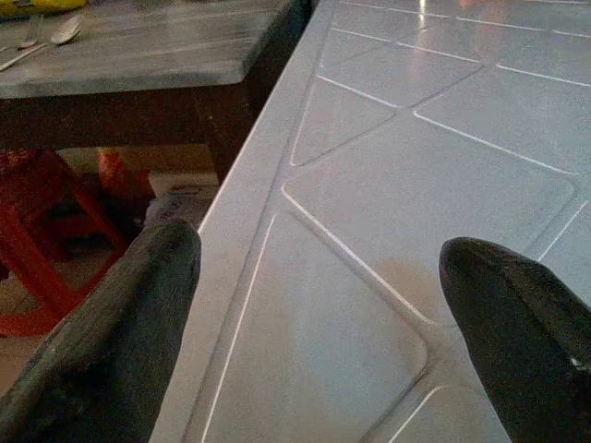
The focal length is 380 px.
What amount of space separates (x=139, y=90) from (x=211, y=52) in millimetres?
87

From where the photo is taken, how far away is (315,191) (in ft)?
0.592

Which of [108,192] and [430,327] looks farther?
[108,192]

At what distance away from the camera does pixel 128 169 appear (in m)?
1.025

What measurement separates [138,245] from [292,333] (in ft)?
0.196

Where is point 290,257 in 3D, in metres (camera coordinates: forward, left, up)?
(0.148, 0.003, -0.014)

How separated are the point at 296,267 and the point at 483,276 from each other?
0.241 ft

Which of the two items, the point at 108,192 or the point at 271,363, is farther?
the point at 108,192

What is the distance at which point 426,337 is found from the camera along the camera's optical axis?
11.6 cm

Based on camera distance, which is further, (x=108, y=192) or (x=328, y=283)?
(x=108, y=192)

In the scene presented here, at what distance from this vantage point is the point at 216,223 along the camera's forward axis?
0.169 metres

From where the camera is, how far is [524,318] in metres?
0.069

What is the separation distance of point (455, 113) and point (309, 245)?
14.2 centimetres

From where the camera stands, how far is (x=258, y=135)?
23.3 centimetres

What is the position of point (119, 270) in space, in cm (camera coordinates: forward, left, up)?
(7.3, 3.5, -1.0)

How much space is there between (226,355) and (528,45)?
1.137 feet

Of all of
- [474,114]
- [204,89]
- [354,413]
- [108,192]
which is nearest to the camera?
[354,413]

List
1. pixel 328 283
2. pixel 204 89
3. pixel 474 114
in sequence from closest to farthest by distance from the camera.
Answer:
1. pixel 328 283
2. pixel 474 114
3. pixel 204 89

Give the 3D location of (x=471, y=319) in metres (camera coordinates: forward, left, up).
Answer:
(0.087, -0.040, -0.023)

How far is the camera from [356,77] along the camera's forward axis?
0.969 ft

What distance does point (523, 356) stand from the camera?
6.9 centimetres

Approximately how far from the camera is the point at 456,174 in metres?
0.180

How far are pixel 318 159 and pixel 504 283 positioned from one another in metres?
0.140
